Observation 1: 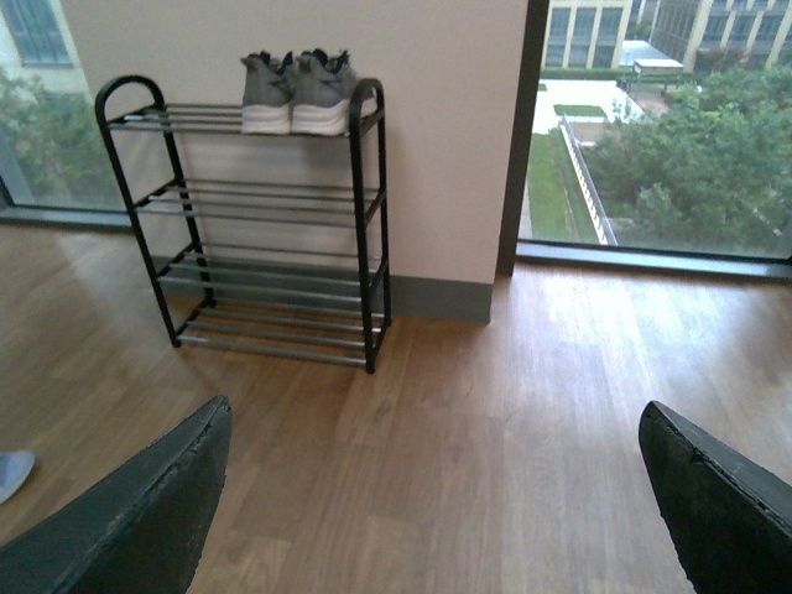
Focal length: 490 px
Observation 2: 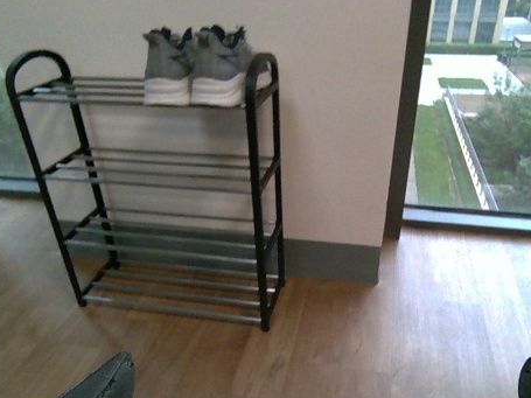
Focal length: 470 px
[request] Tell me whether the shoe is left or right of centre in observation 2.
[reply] left
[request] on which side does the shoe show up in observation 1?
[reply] left
